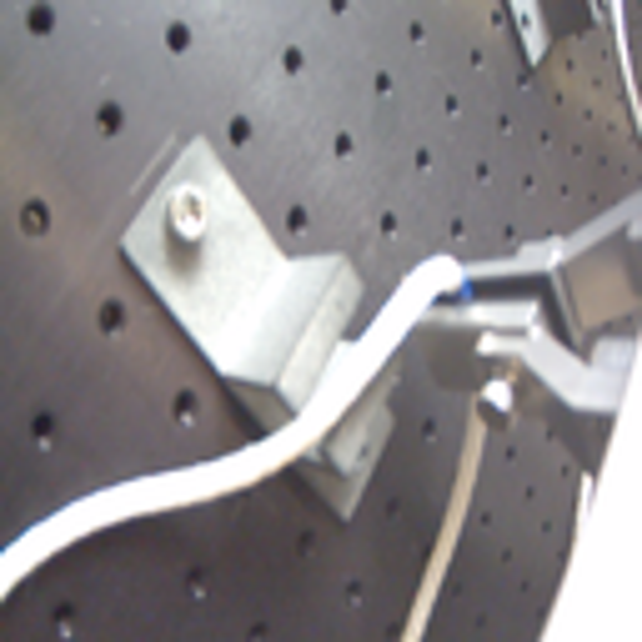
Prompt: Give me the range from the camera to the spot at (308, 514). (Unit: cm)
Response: 14.8 cm

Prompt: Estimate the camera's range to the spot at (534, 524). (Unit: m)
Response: 0.225 m

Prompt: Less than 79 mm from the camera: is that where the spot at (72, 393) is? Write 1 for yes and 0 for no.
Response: 0

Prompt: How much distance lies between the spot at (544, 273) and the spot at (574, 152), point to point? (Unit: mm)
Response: 177 mm

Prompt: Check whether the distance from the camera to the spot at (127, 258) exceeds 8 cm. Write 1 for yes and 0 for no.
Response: 1

